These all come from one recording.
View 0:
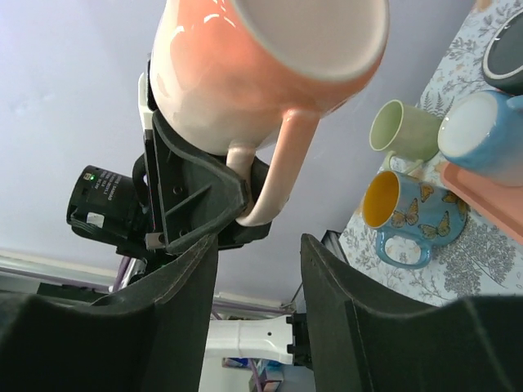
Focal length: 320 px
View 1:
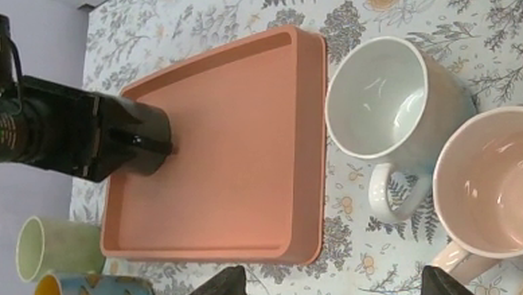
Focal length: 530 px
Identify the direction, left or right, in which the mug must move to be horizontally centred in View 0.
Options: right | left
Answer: left
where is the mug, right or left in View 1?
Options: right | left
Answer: right
